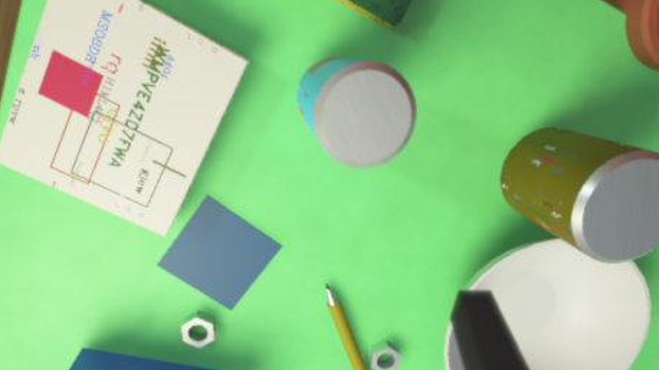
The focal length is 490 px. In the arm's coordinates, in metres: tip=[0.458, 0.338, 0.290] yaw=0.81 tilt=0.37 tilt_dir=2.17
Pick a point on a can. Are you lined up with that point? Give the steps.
Can: at (357, 110)
Going straight down, the gripper lands at: (245, 124)
Offset right in the image ≈ 0.060 m
Offset up in the image ≈ 0.024 m
Image right, in the arm's axes = (cos(yaw), sin(yaw)) = (cos(0.81), sin(0.81)) = (0.689, 0.724)
Image up, in the arm's axes = (-sin(yaw), cos(yaw)) = (-0.724, 0.689)
Move = offset right * image right + offset up * image up = 0.060 * (0.689, 0.724) + 0.024 * (-0.724, 0.689) = (0.024, 0.060) m
Goal = tip + move = (0.458, 0.338) + (0.024, 0.060) = (0.482, 0.398) m
Length of the move = sqrt(0.024^2 + 0.060^2) = 0.065 m
Lined up (within 0.02 m)? 0.065 >= 0.02, so no
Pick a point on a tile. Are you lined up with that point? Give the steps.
Tile: at (219, 254)
Going straight down, the gripper lands at: (245, 124)
Offset right in the image ≈ -0.027 m
Offset up in the image ≈ -0.103 m
Image right, in the arm's axes = (cos(yaw), sin(yaw)) = (cos(0.81), sin(0.81)) = (0.689, 0.724)
Image up, in the arm's axes = (-sin(yaw), cos(yaw)) = (-0.724, 0.689)
Move = offset right * image right + offset up * image up = -0.027 * (0.689, 0.724) + (-0.103) * (-0.724, 0.689) = (0.056, -0.091) m
Goal = tip + move = (0.458, 0.338) + (0.056, -0.091) = (0.514, 0.247) m
Length of the move = sqrt(0.056^2 + (-0.091)^2) = 0.107 m
Lined up (within 0.02 m)? 0.107 >= 0.02, so no
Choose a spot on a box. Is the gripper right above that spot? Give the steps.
Box: at (117, 100)
Going straight down, the gripper lands at: (245, 124)
Offset right in the image ≈ -0.081 m
Offset up in the image ≈ 0.021 m
Image right, in the arm's axes = (cos(yaw), sin(yaw)) = (cos(0.81), sin(0.81)) = (0.689, 0.724)
Image up, in the arm's axes = (-sin(yaw), cos(yaw)) = (-0.724, 0.689)
Move = offset right * image right + offset up * image up = -0.081 * (0.689, 0.724) + 0.021 * (-0.724, 0.689) = (-0.071, -0.044) m
Goal = tip + move = (0.458, 0.338) + (-0.071, -0.044) = (0.387, 0.294) m
Length of the move = sqrt((-0.071)^2 + (-0.044)^2) = 0.084 m
Lined up (within 0.02 m)? 0.084 >= 0.02, so no
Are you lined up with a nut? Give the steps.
Nut: at (199, 337)
Going straight down, the gripper lands at: (245, 124)
Offset right in the image ≈ -0.049 m
Offset up in the image ≈ -0.178 m
Image right, in the arm's axes = (cos(yaw), sin(yaw)) = (cos(0.81), sin(0.81)) = (0.689, 0.724)
Image up, in the arm's axes = (-sin(yaw), cos(yaw)) = (-0.724, 0.689)
Move = offset right * image right + offset up * image up = -0.049 * (0.689, 0.724) + (-0.178) * (-0.724, 0.689) = (0.095, -0.158) m
Goal = tip + move = (0.458, 0.338) + (0.095, -0.158) = (0.553, 0.180) m
Length of the move = sqrt(0.095^2 + (-0.158)^2) = 0.184 m
Lined up (within 0.02 m)? 0.184 >= 0.02, so no
